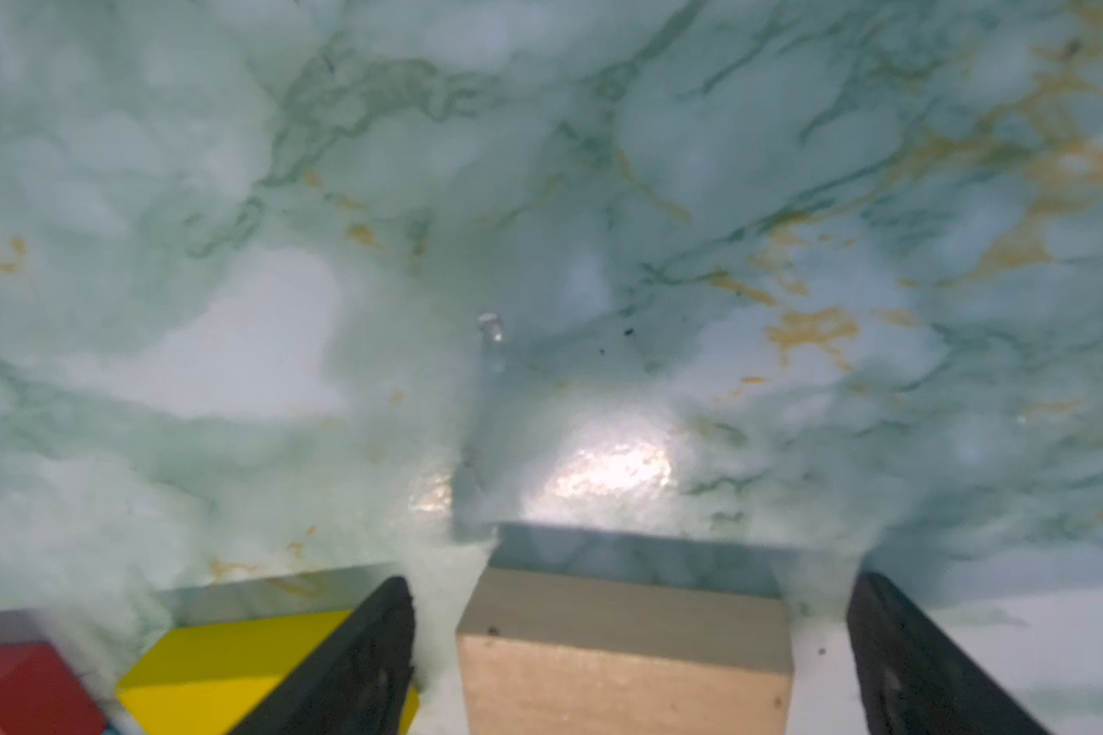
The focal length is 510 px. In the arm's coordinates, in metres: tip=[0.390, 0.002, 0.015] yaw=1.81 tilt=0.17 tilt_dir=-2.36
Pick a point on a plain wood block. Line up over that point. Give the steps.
Plain wood block: at (624, 667)
Going straight down, the gripper lands at: (623, 606)
Gap right in the picture ≈ 0.001 m
Gap up in the picture ≈ -0.004 m
Picture right, in the arm's axes = (cos(yaw), sin(yaw)) = (cos(1.81), sin(1.81)) = (-0.237, 0.972)
Picture up, in the arm's axes = (-sin(yaw), cos(yaw)) = (-0.972, -0.237)
Move = gap right · picture right + gap up · picture up = 0.001 · (-0.237, 0.972) + (-0.004) · (-0.972, -0.237) = (0.004, 0.002) m
Goal = tip + move = (0.390, 0.002) + (0.004, 0.002) = (0.394, 0.004) m
Length of the move = √(0.004² + 0.002²) = 0.004 m
Already lined up (within 0.02 m)? 0.004 < 0.02, so yes
